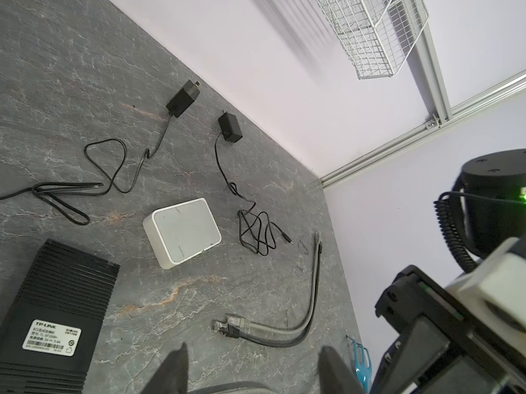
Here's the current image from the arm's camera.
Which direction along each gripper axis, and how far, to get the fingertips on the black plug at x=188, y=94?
Move the gripper 9.0cm to the left, 5.3cm up and 40.9cm forward.
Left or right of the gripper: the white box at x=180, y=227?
The white box at x=180, y=227? left.
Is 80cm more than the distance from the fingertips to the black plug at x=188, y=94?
Yes
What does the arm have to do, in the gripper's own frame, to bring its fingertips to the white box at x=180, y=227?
The hand-frame displacement from the fingertips to the white box at x=180, y=227 is 8.5cm to the left, 8.8cm down and 24.9cm forward.
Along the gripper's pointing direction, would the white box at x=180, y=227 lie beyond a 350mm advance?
No
